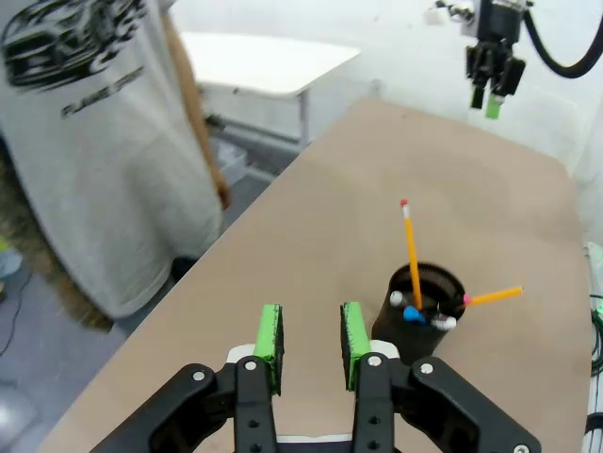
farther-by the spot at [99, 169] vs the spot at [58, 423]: 11.3 cm
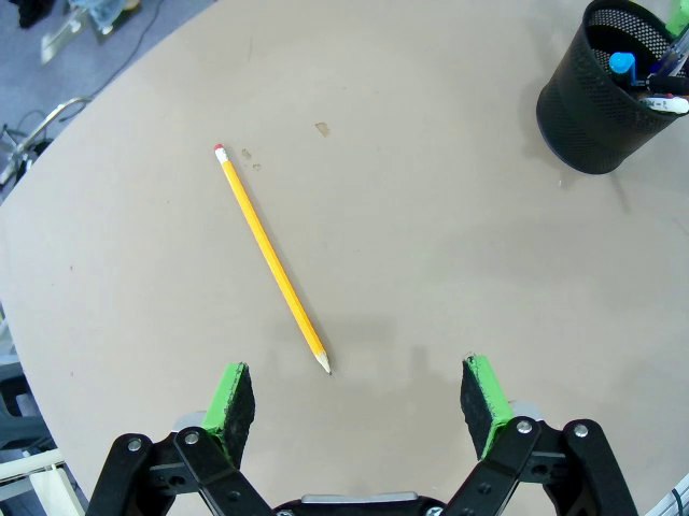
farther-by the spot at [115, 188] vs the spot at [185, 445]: 19.7 cm
